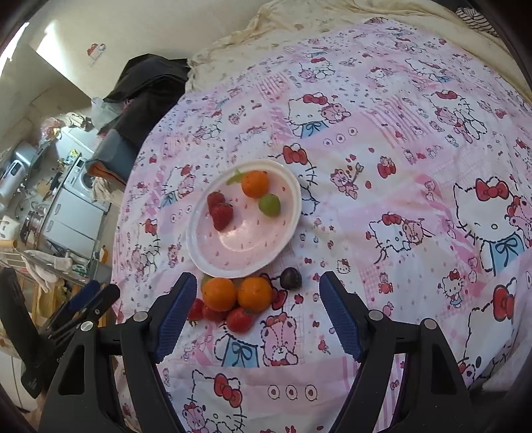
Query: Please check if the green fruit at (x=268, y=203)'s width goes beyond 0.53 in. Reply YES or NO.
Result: YES
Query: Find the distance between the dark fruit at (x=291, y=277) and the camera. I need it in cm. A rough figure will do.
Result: 23 cm
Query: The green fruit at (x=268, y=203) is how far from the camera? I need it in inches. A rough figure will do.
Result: 11 in
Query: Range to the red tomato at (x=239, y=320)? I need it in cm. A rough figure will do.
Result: 21 cm
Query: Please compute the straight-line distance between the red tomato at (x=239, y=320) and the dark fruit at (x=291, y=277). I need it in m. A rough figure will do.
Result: 0.08 m
